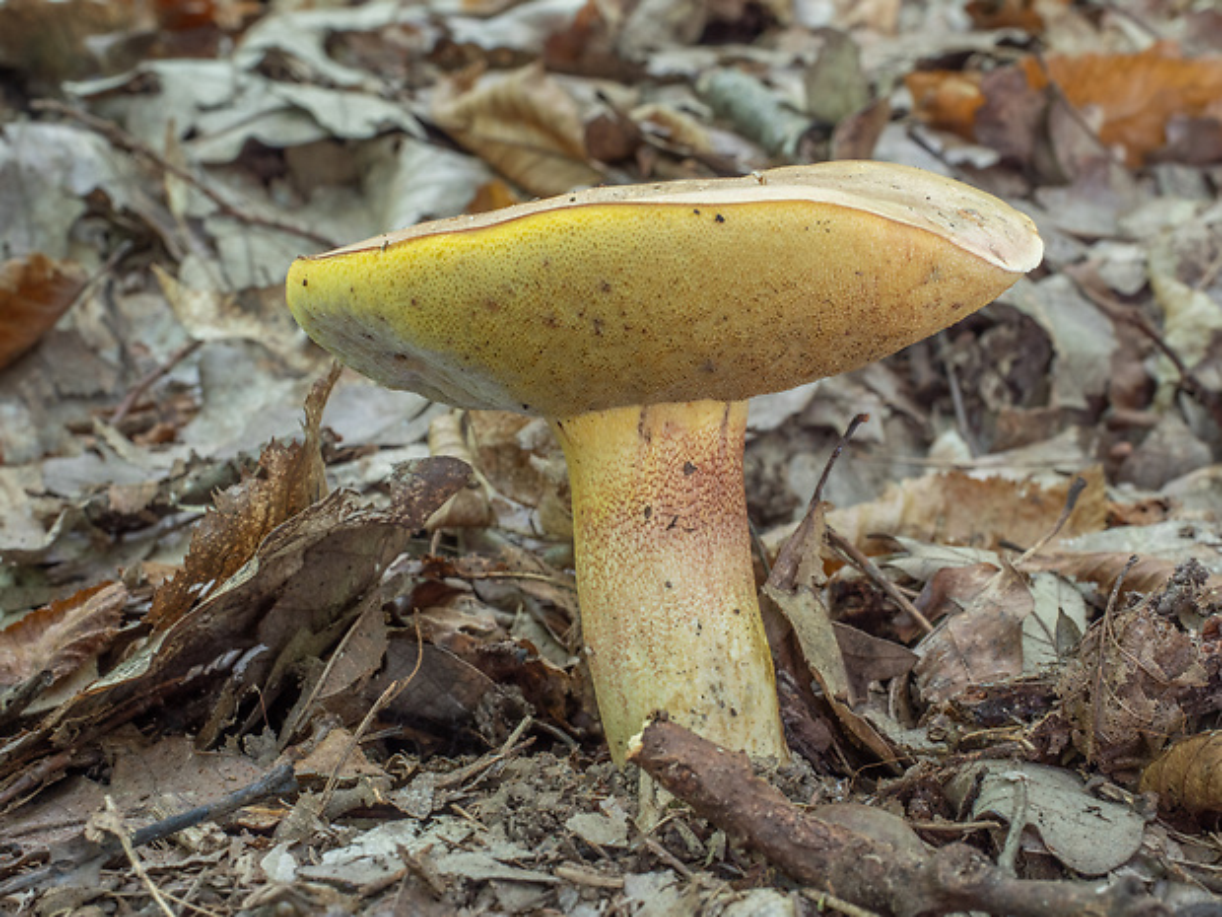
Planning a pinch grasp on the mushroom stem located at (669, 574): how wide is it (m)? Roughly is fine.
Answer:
0.02 metres
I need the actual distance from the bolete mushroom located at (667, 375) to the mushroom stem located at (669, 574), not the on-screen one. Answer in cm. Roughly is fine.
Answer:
3 centimetres
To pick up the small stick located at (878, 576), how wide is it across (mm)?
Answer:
2 millimetres
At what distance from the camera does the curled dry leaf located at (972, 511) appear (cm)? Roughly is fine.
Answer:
25 centimetres
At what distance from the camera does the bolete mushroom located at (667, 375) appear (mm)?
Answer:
165 millimetres
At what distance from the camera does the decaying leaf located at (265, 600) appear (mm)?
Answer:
181 millimetres
